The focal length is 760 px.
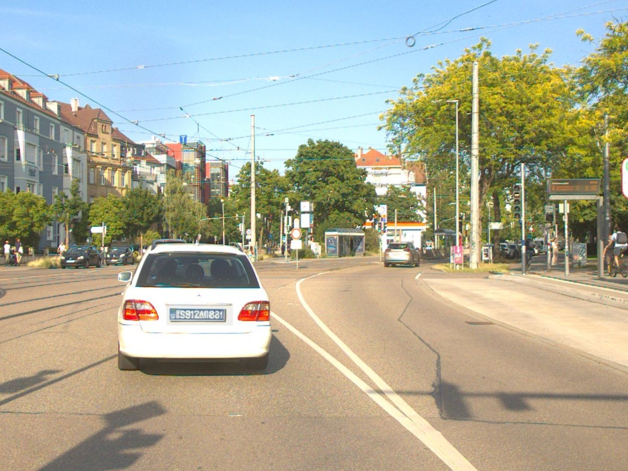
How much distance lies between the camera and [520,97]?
4596 centimetres

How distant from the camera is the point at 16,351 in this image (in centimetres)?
1041

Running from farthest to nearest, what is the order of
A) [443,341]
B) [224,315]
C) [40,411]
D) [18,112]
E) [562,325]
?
1. [18,112]
2. [562,325]
3. [443,341]
4. [224,315]
5. [40,411]

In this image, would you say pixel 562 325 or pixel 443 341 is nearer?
pixel 443 341

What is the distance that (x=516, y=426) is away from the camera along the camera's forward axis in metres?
6.59

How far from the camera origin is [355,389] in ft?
27.0

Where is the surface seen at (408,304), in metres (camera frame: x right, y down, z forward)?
(2.39, 1.67, 19.45)

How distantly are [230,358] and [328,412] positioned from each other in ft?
4.37

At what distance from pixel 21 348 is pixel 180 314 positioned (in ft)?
13.1

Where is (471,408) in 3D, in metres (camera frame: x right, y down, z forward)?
(1.50, 1.57, 7.34)

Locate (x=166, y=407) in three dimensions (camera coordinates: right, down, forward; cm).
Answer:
(-145, 160, 740)

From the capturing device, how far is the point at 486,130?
48340 millimetres

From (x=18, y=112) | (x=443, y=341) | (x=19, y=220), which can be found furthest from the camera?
(x=18, y=112)

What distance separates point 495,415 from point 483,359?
11.0 feet

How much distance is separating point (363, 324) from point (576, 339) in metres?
4.05

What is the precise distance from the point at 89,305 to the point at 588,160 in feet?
113

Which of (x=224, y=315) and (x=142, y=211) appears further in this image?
(x=142, y=211)

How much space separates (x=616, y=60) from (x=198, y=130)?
16692mm

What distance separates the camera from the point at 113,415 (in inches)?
272

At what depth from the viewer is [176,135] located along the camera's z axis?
31018 millimetres

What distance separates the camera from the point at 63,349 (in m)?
10.7

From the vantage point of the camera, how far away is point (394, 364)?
9.87 meters

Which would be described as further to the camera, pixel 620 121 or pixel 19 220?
pixel 19 220
